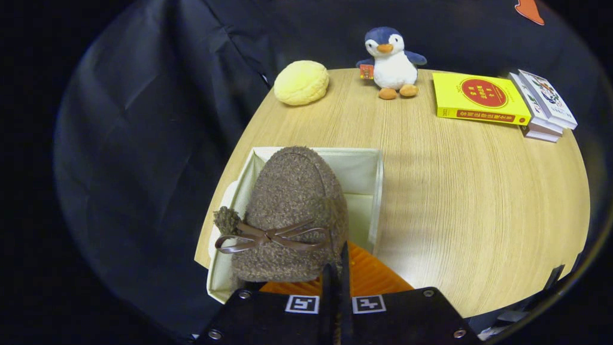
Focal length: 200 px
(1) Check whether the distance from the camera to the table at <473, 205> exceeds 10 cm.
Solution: Yes
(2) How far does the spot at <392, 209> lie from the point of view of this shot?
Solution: 33.0 cm
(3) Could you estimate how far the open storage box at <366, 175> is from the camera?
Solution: 27.0 cm
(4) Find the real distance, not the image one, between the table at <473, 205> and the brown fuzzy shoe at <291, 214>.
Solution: 34.8 cm
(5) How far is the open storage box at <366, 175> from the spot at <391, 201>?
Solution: 11.5 cm
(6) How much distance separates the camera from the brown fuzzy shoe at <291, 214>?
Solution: 13.7 cm
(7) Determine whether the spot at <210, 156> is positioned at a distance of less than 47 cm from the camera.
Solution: No
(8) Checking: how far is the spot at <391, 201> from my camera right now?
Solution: 33.7 cm
